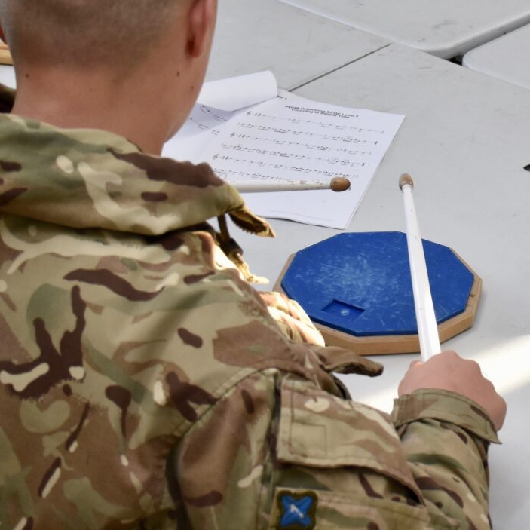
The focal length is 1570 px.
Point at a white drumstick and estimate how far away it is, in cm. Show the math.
Location: (419, 276)
Endpoints: (405, 173), (431, 356)
Span in the image = sqrt((431 - 405)^2 + (356 - 173)^2) = 185 px
True span: about 18.2 cm
Depth = focal length * true span / span in the image = 1570 * 18.2 / 185 = 154.5 cm
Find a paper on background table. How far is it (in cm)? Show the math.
Location: (302, 155)
Endpoints: (199, 155), (384, 155)
Span in the image = 384 - 199 = 185 px
True span: about 22.6 cm
Depth = focal length * true span / span in the image = 1570 * 22.6 / 185 = 191.8 cm
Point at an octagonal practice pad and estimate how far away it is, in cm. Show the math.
Location: (378, 291)
Endpoints: (277, 281), (478, 300)
Span in the image = sqrt((478 - 277)^2 + (300 - 281)^2) = 202 px
True span: about 20.8 cm
Depth = focal length * true span / span in the image = 1570 * 20.8 / 202 = 161.7 cm
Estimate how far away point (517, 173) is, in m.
1.836
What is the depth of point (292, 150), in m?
1.901
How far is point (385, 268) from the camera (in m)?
1.654
